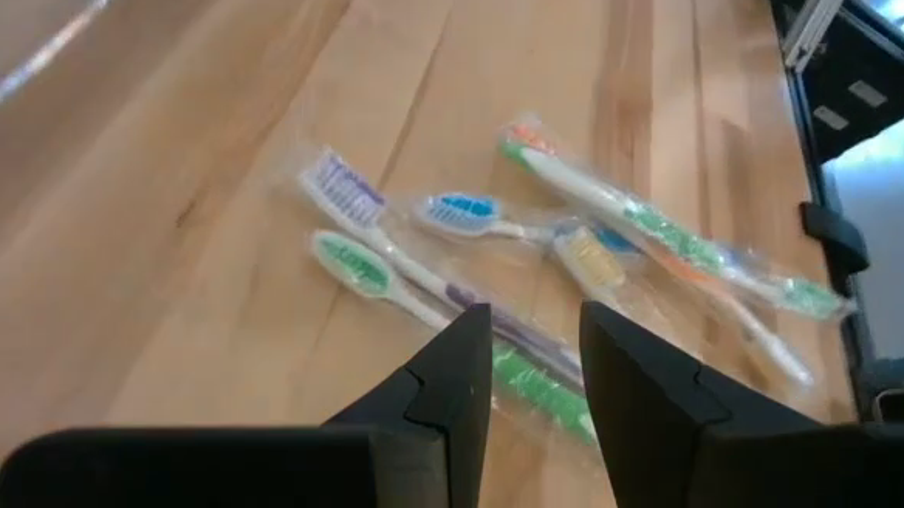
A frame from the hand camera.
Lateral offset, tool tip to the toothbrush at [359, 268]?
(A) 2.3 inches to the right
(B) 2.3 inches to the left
(B) 2.3 inches to the left
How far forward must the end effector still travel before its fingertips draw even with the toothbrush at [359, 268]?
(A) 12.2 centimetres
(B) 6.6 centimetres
(B) 6.6 centimetres
